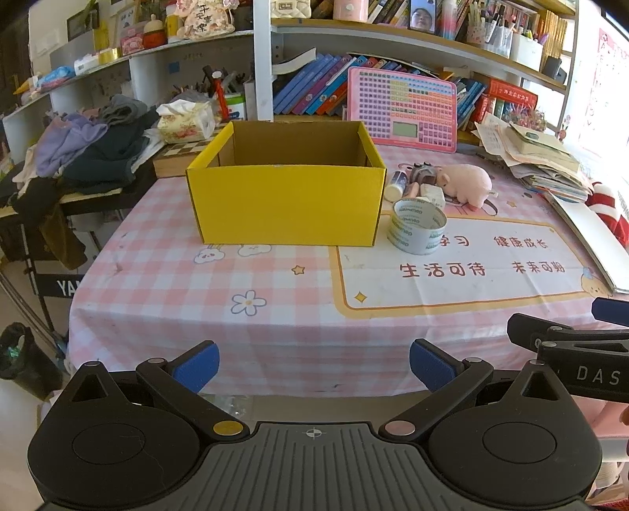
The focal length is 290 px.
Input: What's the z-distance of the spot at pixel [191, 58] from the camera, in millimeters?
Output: The camera is 761 mm from the spot at pixel [191, 58].
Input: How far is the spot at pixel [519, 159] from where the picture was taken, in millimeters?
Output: Its depth is about 553 mm.
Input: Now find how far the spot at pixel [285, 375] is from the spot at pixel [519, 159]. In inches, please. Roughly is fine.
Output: roughly 28 in
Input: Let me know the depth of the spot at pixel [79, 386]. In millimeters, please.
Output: Approximately 65 mm.
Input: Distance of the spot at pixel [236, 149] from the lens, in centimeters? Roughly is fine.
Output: Maybe 50 cm.
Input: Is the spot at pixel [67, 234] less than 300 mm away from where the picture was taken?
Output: no
